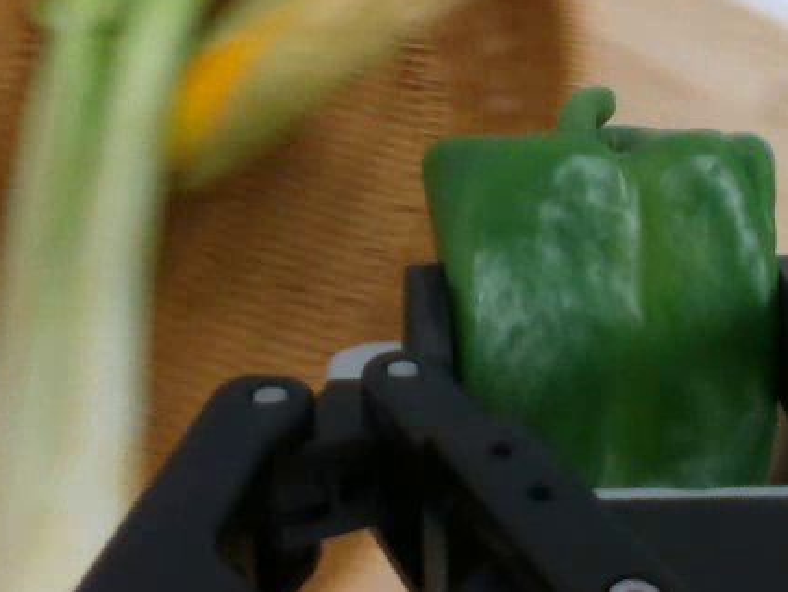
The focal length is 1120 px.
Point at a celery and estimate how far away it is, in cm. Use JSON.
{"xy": [82, 245], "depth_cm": 39.3}
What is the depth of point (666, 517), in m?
0.116
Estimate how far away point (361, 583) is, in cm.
41.5
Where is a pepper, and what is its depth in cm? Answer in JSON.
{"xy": [609, 300], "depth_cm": 16.9}
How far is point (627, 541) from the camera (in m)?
0.100
